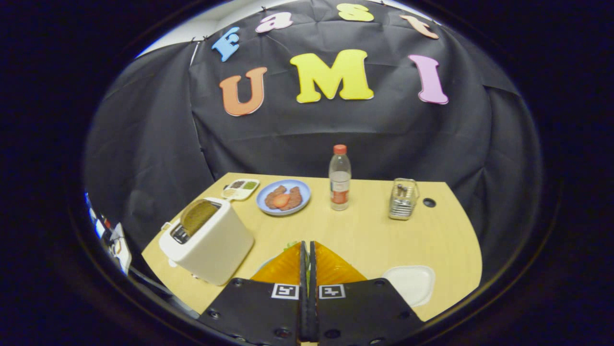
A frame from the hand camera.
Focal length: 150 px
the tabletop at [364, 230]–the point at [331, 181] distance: 19.7 cm.
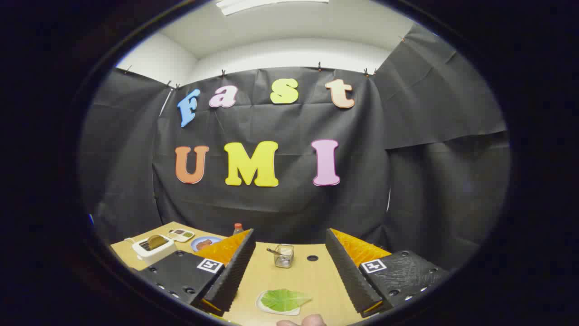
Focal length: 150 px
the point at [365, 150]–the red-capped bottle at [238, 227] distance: 85.7 cm.
